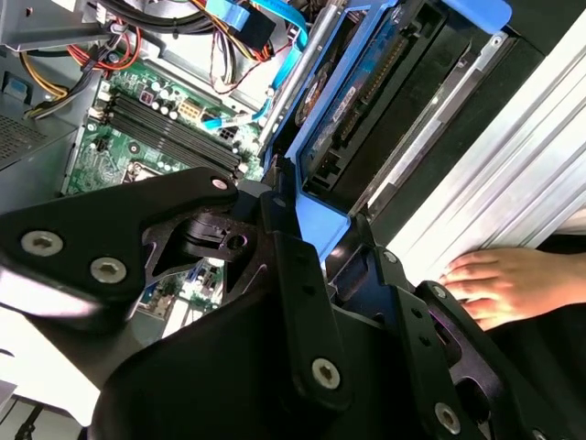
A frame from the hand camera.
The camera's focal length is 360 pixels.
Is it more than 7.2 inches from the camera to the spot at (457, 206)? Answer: yes
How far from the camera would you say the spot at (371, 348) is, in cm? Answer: 8.4 centimetres
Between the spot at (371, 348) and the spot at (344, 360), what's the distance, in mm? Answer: 18 millimetres
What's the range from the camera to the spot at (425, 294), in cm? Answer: 11.8 centimetres
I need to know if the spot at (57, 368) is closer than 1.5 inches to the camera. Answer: no
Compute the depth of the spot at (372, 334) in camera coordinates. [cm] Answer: 8.9 centimetres
